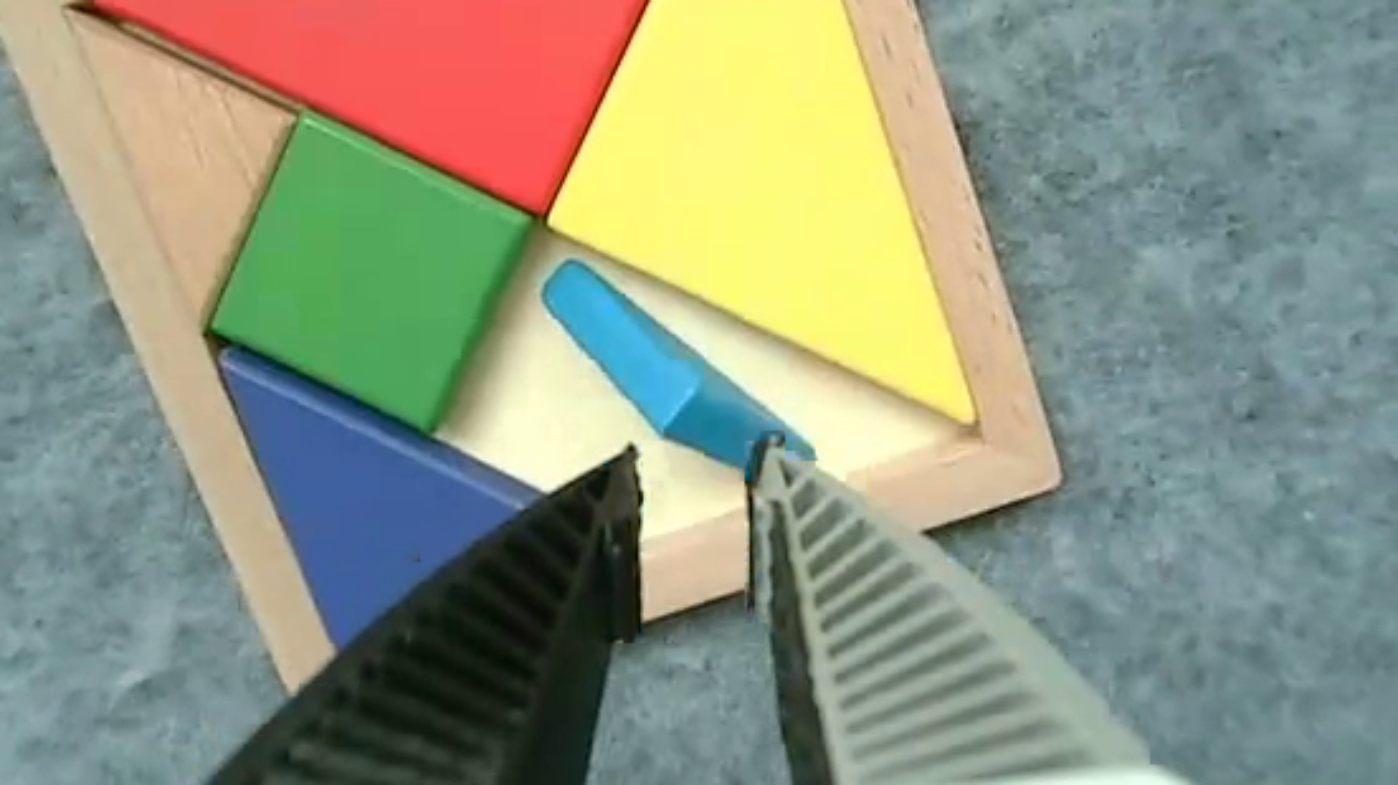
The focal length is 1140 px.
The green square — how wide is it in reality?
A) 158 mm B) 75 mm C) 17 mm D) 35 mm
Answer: D) 35 mm
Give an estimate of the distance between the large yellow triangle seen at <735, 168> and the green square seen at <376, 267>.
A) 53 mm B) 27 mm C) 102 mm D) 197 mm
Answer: A) 53 mm
